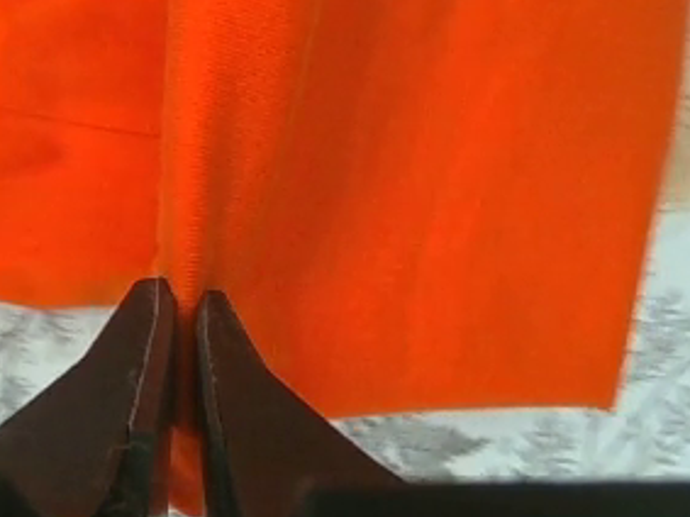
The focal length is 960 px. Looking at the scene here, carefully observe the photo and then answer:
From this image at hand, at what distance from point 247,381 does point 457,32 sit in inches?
6.90

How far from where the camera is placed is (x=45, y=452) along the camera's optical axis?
0.265 ft

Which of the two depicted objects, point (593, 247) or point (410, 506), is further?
point (593, 247)

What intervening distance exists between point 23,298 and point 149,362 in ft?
0.500

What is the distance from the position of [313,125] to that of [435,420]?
0.099 meters

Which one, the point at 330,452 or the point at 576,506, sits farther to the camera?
the point at 330,452

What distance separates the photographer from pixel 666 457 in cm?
30.9

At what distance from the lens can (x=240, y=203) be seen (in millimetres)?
159

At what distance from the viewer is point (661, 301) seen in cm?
30.0

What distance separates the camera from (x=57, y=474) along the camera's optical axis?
0.250 ft

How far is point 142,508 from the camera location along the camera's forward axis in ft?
0.221

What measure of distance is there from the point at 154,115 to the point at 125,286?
0.153 ft

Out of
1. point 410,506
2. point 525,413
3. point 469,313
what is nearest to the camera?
point 410,506

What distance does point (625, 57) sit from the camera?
0.896ft

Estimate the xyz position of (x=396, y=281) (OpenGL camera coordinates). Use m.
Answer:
(0.013, -0.006, -0.261)

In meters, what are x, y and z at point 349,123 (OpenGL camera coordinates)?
(0.001, 0.035, -0.249)

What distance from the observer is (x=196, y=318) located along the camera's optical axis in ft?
0.422

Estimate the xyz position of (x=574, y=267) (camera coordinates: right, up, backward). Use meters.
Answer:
(0.062, -0.002, -0.279)

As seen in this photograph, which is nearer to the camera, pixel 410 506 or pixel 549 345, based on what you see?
pixel 410 506

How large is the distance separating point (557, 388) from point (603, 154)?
2.69 inches

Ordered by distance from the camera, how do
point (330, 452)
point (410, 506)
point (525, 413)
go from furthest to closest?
1. point (525, 413)
2. point (330, 452)
3. point (410, 506)

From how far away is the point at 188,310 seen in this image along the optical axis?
0.434 feet

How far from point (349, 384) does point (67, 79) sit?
0.365 ft
